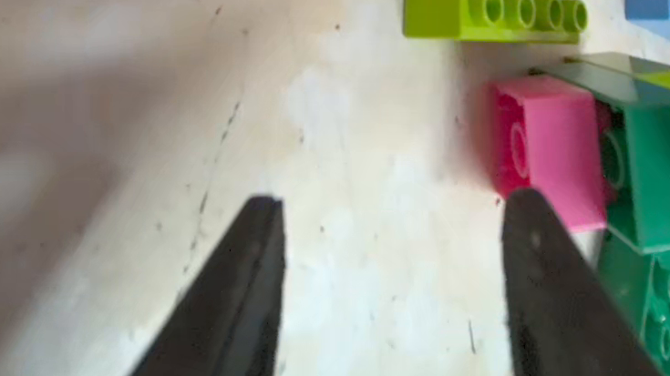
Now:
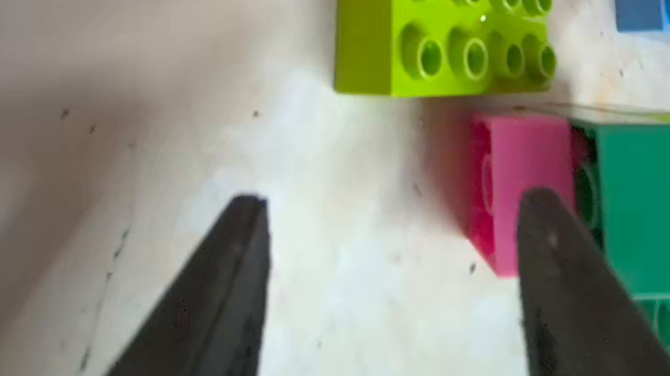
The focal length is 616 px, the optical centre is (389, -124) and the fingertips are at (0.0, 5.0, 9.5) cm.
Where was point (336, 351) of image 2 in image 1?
[389, 246]
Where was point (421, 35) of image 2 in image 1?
out of view
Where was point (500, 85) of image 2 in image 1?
[544, 34]
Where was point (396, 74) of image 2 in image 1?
[464, 17]
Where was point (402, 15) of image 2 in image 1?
out of view
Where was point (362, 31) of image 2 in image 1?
out of view
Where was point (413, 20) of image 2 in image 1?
out of view
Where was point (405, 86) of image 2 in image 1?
[470, 29]
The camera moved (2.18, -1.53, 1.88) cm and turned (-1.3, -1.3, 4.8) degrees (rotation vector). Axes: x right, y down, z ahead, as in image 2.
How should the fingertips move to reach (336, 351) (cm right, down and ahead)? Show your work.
Match in image 1: (389, 246)
Lens distortion: small
With the camera's turn undone = (389, 246) rotated by (1.3, 1.3, -4.8) degrees = (433, 226)
Shift in y = 226 - 351 = -125 px
Pixels from centre = 226 - (-124) = 350 px
Depth = (focal length * move down - pixels from centre * move ahead) / shift = (616 * (-1.53) - 350 * 1.88) / (-125) = (-942.48 - 658) / (-125) = -1600.48 / (-125) = 12.8 cm
Right of the camera ≈ -1.1 cm
Down from the camera ≈ 9.3 cm
Offset = (right, down, depth) - fingertips = (-1.1, 9.3, 12.8) - (0.0, 5.0, 9.5) = (-1.1, 4.3, 3.3) cm
Would closing now pinch that exact spot? no
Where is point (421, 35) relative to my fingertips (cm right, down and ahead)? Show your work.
Match in image 1: out of view, so can't triangulate
Estimated depth ≈ 13.6 cm
Right of the camera ≈ 0.7 cm
Down from the camera ≈ 3.3 cm
Offset = (right, down, depth) - fingertips = (0.7, 3.3, 13.6) - (0.0, 5.0, 9.5) = (0.7, -1.7, 4.1) cm
Would closing now pinch that exact spot? no
